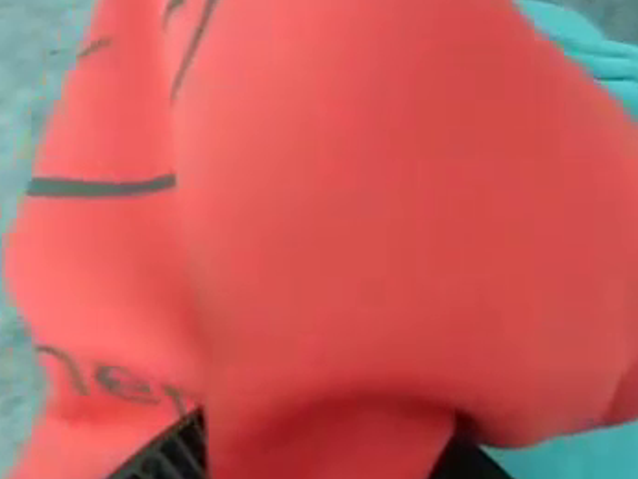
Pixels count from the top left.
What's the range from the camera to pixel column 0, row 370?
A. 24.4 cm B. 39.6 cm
A
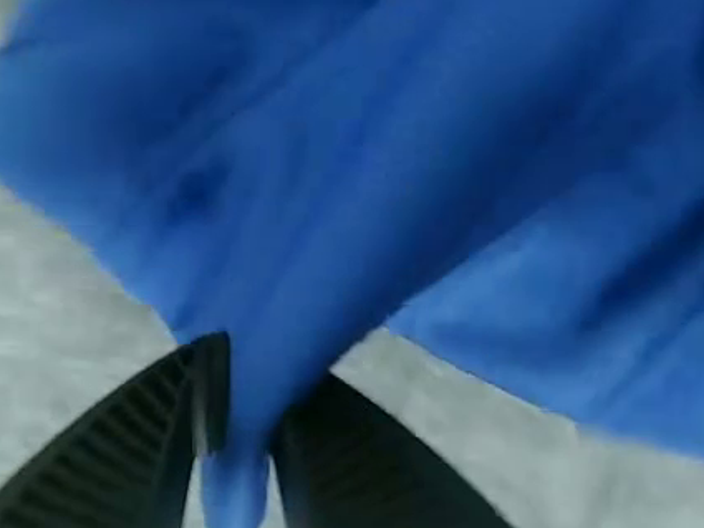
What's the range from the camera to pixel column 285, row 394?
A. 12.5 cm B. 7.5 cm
A
